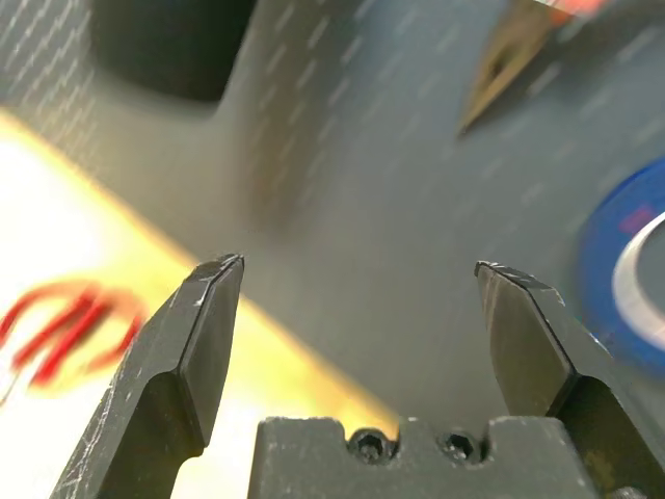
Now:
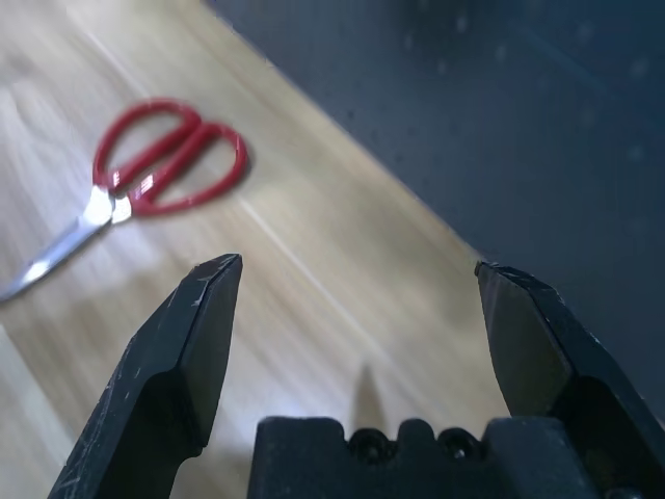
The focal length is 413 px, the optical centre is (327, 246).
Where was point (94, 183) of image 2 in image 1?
out of view
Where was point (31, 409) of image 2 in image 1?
out of view
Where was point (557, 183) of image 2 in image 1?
[374, 328]
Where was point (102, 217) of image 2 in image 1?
out of view
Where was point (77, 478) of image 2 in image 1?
on the gripper
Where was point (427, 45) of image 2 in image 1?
[277, 241]
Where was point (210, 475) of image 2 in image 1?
out of view
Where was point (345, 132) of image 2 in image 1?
hidden
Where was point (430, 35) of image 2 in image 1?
[278, 236]
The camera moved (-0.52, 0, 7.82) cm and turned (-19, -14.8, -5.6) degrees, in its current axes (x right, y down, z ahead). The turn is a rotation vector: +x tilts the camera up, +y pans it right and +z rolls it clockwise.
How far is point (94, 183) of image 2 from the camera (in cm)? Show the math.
In image 1: out of view, so can't triangulate
Depth ≈ 24.7 cm
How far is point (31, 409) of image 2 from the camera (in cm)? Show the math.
In image 1: out of view, so can't triangulate
Depth ≈ 18.3 cm
